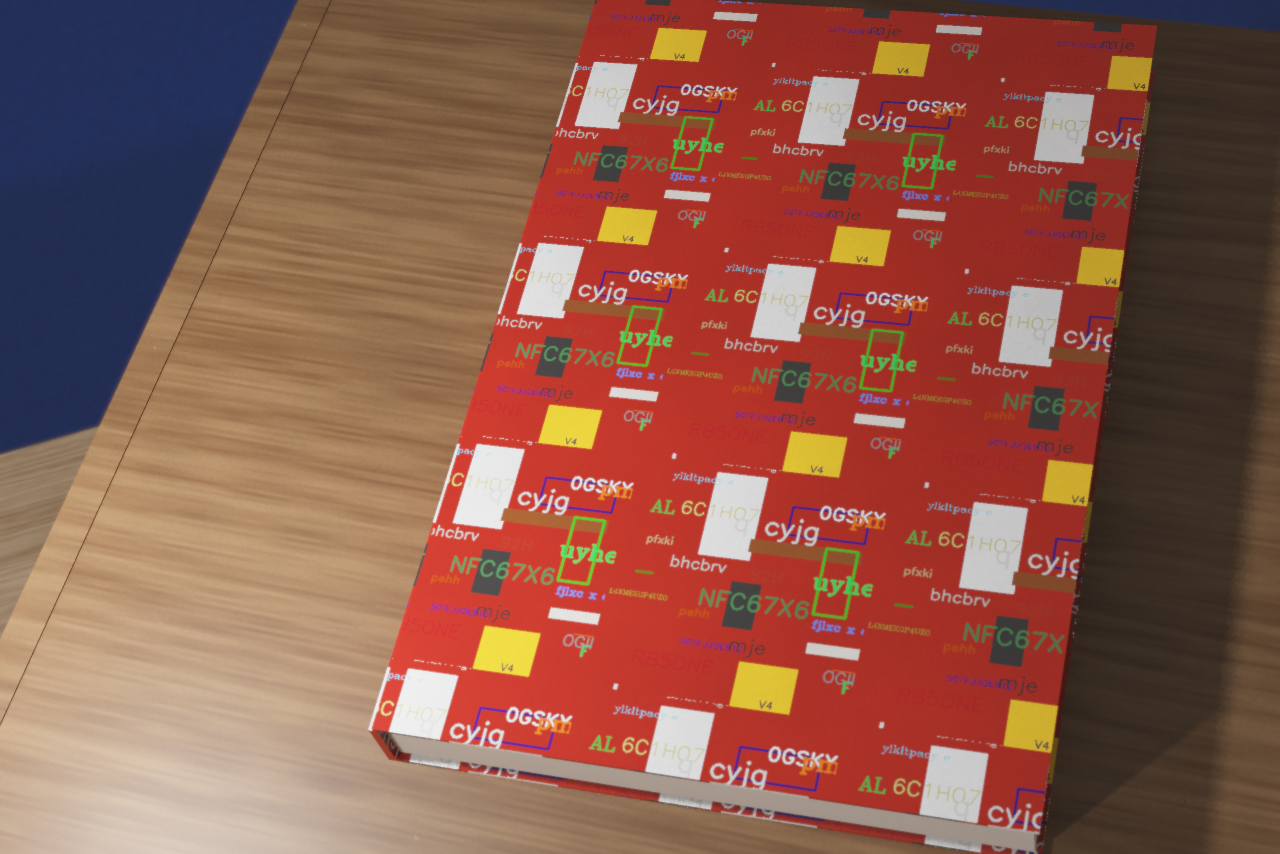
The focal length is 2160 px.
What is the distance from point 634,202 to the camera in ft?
1.814

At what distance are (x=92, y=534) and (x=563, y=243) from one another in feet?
0.464

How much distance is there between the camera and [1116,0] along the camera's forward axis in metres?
2.270

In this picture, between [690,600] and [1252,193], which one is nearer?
[690,600]

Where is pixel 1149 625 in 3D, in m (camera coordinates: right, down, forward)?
(0.115, 0.045, 0.488)

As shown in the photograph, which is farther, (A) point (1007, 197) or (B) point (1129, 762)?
(A) point (1007, 197)

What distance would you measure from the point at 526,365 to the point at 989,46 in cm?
14.8

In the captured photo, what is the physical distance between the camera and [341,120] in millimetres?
610

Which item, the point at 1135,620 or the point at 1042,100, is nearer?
the point at 1135,620

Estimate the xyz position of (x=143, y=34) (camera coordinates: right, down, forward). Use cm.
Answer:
(-57.4, -45.3, 249.2)

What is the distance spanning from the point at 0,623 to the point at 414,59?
1.712ft

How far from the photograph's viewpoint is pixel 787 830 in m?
0.478

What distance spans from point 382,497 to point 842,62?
6.50 inches

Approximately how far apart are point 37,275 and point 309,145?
5.946 ft

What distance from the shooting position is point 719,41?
1.891 feet

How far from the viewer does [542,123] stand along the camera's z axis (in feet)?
1.957

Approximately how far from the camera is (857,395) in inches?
20.13

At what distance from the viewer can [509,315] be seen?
0.541m

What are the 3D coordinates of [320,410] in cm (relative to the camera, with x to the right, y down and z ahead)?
(-8.3, -0.4, 55.9)

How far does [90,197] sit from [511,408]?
6.401 ft

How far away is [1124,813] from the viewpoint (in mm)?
467
